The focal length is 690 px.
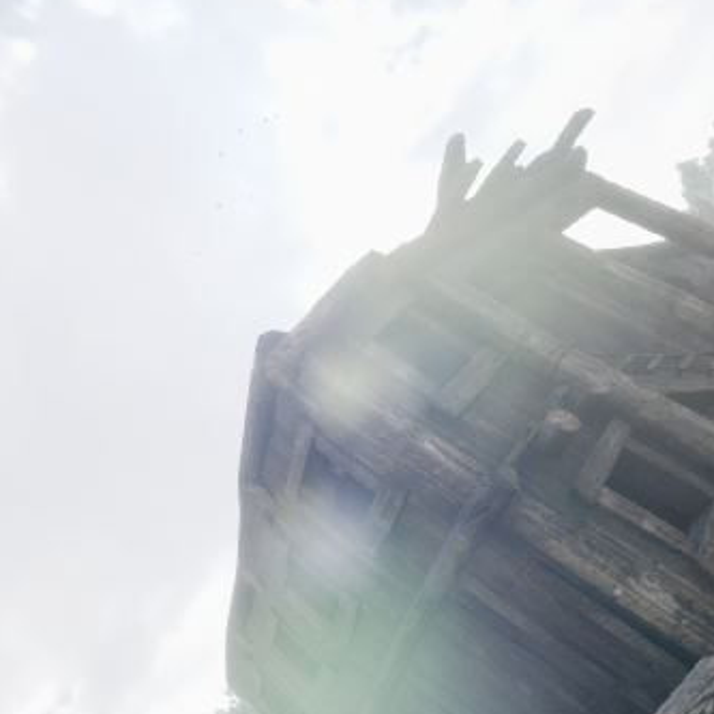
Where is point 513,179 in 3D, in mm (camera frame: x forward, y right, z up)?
(10065, 2171, 2396)

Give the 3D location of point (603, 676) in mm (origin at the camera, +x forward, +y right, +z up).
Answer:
(6173, 2334, -3025)

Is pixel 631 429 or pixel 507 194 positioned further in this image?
pixel 507 194

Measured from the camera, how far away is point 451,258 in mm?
8838

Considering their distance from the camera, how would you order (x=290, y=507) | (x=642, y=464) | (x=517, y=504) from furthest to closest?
(x=290, y=507)
(x=642, y=464)
(x=517, y=504)

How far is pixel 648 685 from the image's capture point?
594 cm

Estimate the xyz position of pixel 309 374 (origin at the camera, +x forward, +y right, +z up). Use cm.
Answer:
(717, -49, -21)

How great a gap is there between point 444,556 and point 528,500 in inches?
45.4

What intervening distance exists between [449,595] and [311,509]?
2.00 meters

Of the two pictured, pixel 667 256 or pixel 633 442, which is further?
pixel 667 256

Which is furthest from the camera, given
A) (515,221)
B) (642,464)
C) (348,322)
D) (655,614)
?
(515,221)

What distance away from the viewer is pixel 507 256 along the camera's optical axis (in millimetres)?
9257

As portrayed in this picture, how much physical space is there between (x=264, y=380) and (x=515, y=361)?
287cm

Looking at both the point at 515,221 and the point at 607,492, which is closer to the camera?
the point at 607,492

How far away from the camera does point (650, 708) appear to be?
6.04m

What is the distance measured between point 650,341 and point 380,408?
21.6ft

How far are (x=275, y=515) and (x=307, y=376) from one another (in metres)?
2.60

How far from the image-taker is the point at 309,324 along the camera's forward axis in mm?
7639

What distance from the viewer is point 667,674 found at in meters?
5.75

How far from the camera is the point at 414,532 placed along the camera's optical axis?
716 centimetres

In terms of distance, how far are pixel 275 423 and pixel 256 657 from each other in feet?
19.7

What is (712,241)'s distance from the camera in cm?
1068

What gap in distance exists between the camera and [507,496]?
5.94 m
